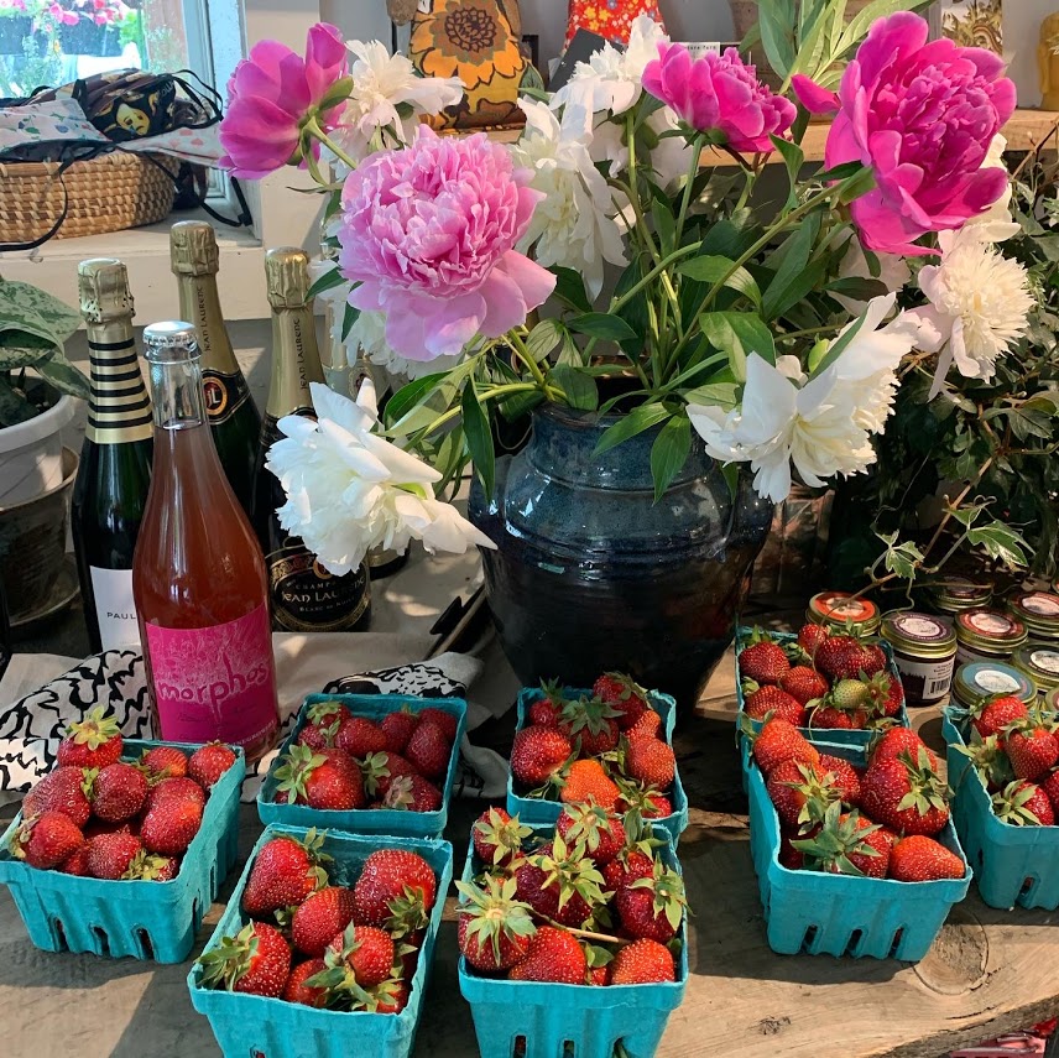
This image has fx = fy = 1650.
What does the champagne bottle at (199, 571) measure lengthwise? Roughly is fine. 27 centimetres
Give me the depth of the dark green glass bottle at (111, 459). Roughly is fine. 120 centimetres
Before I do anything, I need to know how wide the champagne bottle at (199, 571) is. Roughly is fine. 9 centimetres
